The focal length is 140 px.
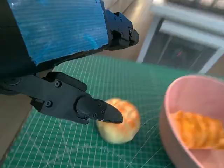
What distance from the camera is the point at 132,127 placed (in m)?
0.21

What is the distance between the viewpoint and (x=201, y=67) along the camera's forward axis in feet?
3.69

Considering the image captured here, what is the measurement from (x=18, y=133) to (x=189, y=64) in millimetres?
1260

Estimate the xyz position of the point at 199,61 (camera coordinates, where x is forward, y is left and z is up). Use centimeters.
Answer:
(114.3, -73.4, 19.7)

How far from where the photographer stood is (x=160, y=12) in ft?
2.43

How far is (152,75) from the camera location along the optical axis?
0.38 metres

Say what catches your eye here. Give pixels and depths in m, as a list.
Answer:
- bun [121,133]: 0.201 m

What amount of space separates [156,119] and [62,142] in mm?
184

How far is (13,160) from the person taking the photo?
7.47 inches

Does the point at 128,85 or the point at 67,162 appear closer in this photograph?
the point at 67,162

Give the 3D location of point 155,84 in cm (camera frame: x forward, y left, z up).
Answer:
(35.6, -11.2, 0.0)

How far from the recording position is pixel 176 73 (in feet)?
1.34

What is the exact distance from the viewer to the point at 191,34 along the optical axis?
2.571 ft

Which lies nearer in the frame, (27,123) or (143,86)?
(27,123)

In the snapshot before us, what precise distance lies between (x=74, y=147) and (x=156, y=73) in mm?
282

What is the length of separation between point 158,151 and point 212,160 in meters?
0.09

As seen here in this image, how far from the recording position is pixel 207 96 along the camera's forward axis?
10.39 inches
